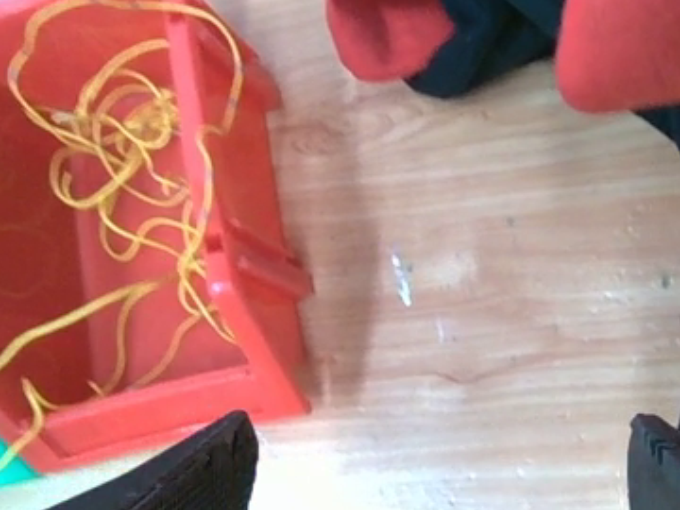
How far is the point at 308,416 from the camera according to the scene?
342 mm

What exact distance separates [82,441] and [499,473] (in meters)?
0.166

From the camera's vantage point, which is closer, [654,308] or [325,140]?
[654,308]

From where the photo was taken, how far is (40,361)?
34.3 centimetres

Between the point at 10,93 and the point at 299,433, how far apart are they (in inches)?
7.46

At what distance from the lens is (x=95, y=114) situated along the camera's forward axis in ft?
1.260

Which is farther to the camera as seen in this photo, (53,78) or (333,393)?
(53,78)

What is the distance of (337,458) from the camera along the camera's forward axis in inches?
13.11

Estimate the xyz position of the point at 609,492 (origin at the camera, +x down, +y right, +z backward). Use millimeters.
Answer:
(89, 101, -289)

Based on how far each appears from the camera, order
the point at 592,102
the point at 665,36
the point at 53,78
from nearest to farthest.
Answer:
the point at 665,36, the point at 592,102, the point at 53,78

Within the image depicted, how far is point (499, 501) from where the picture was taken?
0.996ft

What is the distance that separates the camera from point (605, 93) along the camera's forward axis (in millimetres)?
166

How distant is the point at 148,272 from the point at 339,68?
125 millimetres

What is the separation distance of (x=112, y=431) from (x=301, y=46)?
186 mm

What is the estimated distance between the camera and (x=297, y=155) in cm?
37.2

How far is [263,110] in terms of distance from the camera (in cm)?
37.2

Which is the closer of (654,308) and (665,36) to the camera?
(665,36)

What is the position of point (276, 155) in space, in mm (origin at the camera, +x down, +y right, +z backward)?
(-43, -26, -376)

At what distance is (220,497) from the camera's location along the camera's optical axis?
12.8 cm

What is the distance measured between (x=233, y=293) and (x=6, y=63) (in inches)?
6.31

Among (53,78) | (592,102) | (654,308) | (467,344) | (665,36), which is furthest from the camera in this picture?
(53,78)

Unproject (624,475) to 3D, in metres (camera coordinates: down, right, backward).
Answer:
(0.083, 0.107, -0.288)

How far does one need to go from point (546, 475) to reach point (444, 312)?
0.077 metres
